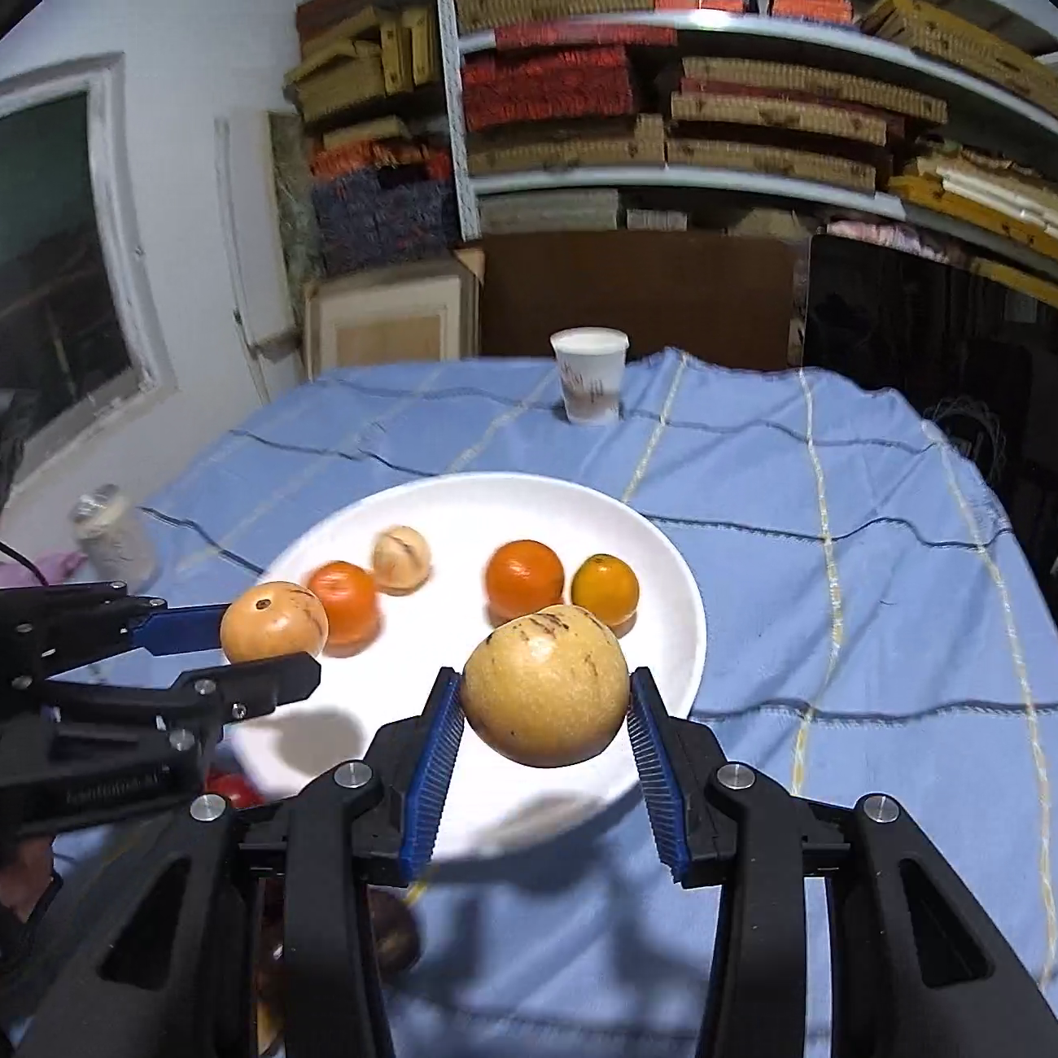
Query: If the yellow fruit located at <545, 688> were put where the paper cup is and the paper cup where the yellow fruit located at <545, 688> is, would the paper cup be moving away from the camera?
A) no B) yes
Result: A
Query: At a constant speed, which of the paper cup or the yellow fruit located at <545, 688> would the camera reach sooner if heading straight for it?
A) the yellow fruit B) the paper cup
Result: A
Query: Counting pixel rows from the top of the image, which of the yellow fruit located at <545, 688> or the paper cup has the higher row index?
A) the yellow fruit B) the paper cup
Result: A
